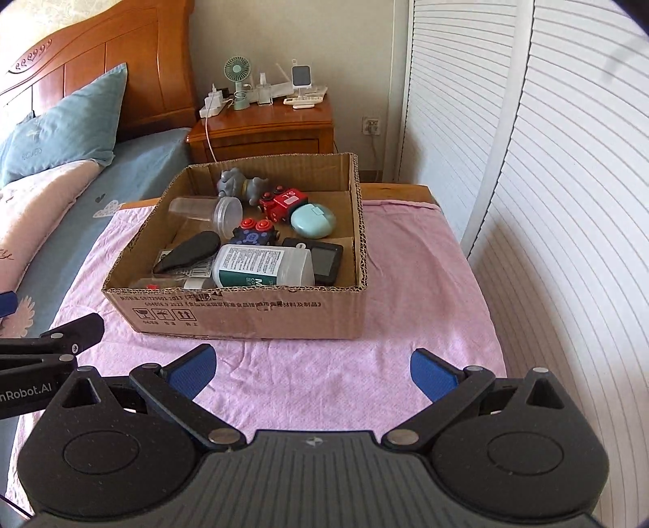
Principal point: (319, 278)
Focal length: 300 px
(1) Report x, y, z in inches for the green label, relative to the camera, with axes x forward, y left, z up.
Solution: (9.9, 1.6, 0.3)
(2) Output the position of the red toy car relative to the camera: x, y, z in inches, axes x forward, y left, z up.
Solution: (14.8, 1.5, 3.9)
